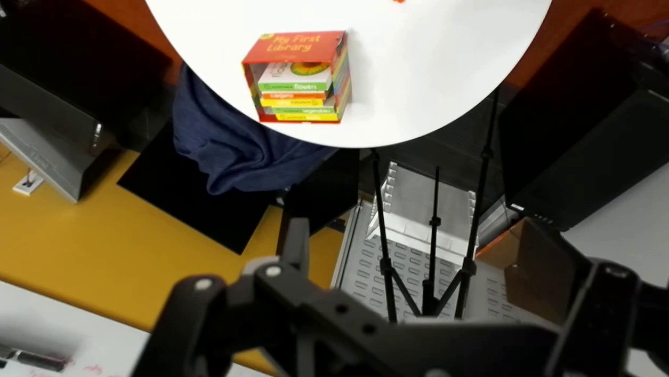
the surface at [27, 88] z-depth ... 4.3 feet
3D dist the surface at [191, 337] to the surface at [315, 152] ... 3.0 feet
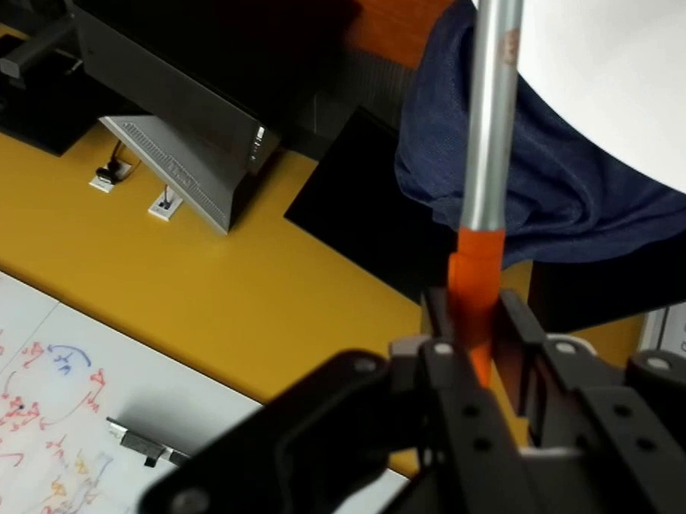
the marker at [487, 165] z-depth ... 0.5 feet
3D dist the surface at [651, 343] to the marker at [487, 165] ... 4.3 feet
